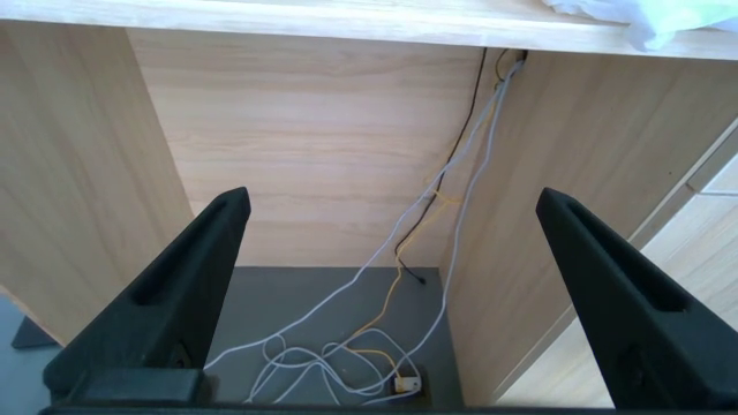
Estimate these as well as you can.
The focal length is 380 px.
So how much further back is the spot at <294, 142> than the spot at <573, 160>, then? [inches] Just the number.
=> 11.4
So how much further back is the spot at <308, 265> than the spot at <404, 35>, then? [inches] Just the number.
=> 34.2
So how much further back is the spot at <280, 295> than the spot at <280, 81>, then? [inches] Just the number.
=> 13.5
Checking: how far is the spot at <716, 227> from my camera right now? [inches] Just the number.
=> 15.4
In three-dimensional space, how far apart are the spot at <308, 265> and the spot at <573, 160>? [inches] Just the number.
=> 31.1
